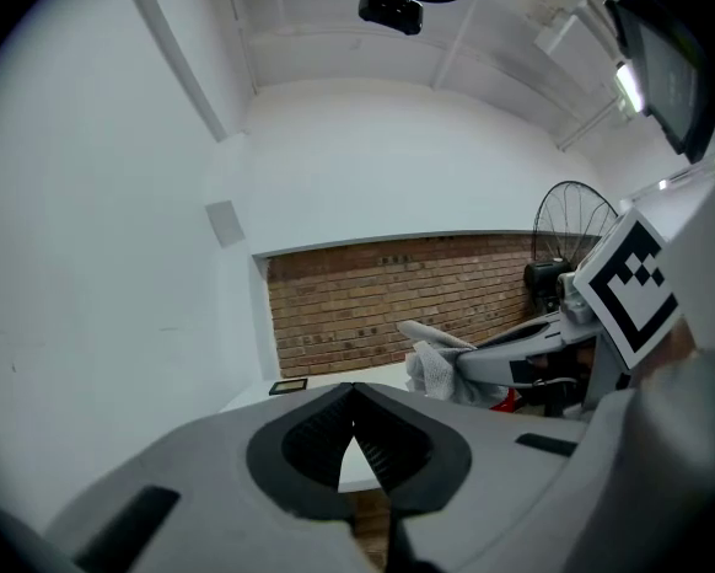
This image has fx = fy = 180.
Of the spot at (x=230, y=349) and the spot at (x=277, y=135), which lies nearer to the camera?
The spot at (x=230, y=349).

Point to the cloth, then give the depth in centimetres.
(x=434, y=358), 16 cm

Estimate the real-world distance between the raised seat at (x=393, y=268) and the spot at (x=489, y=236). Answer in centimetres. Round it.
Not found.

